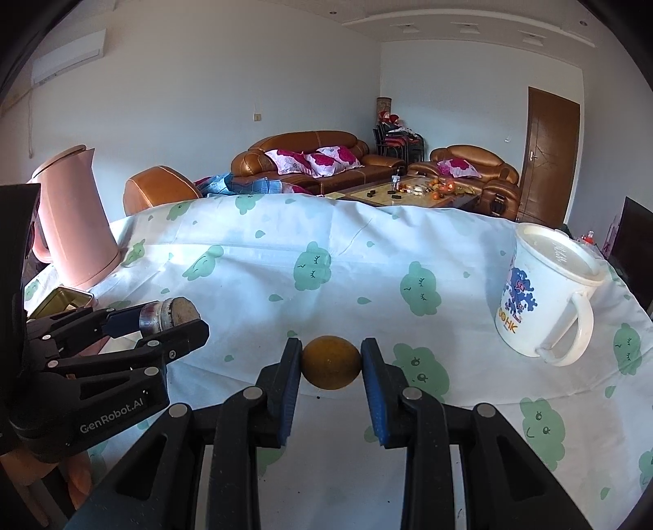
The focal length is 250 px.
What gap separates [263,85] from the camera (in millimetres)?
2162

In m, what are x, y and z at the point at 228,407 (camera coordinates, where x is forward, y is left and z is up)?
(0.068, 0.032, -0.040)

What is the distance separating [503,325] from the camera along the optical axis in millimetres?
189

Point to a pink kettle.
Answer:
(75,220)

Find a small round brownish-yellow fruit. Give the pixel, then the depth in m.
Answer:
(331,361), 0.105 m

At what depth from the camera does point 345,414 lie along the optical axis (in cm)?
14.6

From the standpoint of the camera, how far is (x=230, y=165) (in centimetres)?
236.7

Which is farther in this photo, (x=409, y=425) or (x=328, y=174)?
(x=328, y=174)

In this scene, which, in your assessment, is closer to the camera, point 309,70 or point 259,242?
point 259,242

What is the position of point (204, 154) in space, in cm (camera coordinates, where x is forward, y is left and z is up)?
(209.8, 128.4, 129.3)

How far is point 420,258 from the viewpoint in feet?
0.86

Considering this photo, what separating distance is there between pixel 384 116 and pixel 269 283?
14.031 feet

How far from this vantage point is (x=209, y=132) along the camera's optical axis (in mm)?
2020

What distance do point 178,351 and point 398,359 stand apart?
0.15 meters

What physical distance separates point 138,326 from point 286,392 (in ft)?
0.45

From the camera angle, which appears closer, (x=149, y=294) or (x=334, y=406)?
(x=334, y=406)

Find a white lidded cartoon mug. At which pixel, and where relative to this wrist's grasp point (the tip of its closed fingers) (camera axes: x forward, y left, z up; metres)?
[544, 291], offset (0.008, -0.161, 0.029)

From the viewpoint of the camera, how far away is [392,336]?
0.662 ft

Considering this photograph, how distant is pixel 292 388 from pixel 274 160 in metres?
2.51

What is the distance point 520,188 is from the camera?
9.145 feet
